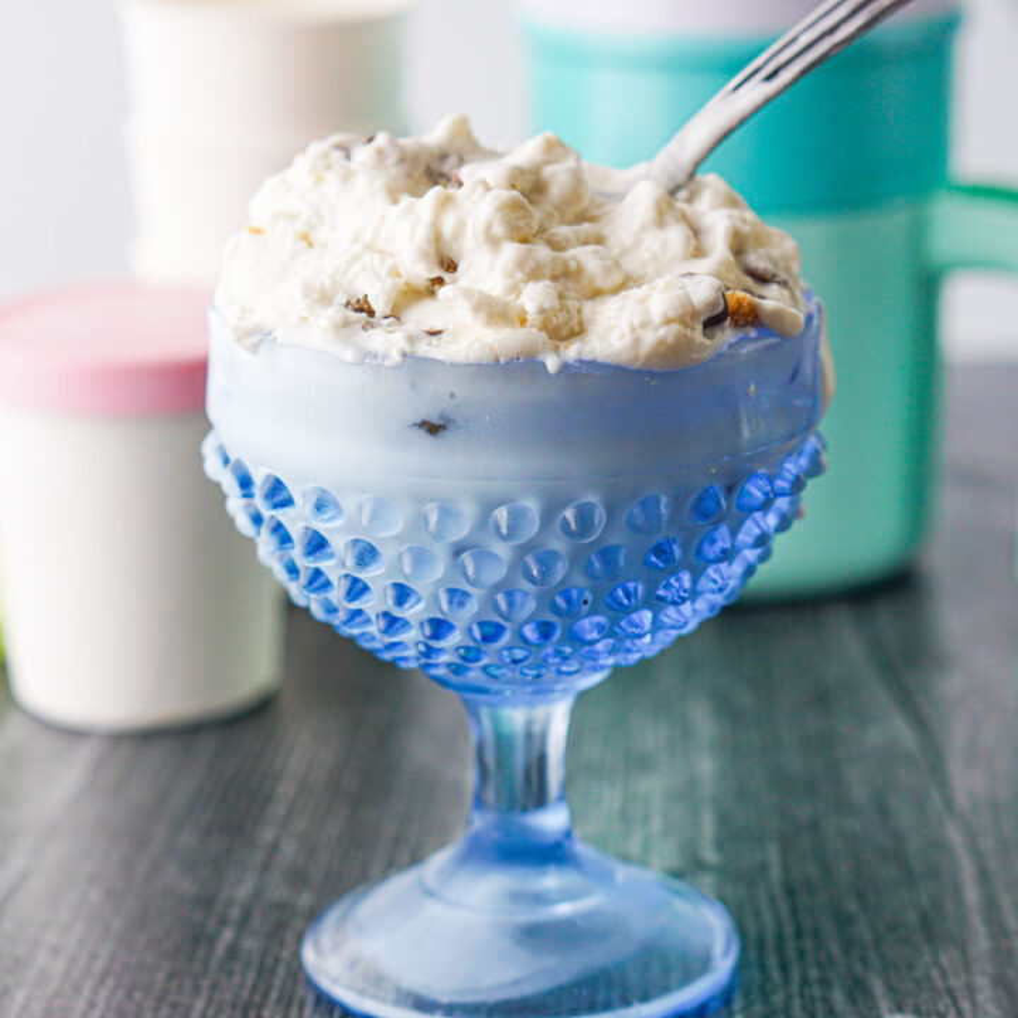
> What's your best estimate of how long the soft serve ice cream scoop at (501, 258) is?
~8.7 cm.
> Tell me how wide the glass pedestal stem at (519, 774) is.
~1.6 cm.
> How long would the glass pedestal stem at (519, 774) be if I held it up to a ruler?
~2.7 cm.
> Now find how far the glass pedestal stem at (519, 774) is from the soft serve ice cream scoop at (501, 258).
~10.5 cm.
